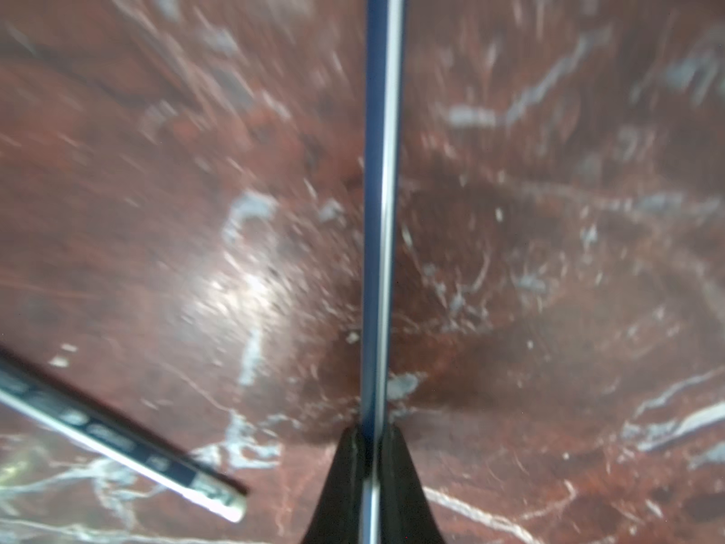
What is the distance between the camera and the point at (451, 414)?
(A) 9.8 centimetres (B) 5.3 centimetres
A

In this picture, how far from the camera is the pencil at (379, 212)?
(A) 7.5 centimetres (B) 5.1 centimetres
A

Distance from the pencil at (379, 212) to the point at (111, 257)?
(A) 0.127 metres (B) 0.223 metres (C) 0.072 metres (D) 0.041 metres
C

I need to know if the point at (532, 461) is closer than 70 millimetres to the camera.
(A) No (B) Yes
A

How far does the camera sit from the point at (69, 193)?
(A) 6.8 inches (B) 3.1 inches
B

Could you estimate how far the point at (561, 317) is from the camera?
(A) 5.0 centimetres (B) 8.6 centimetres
B

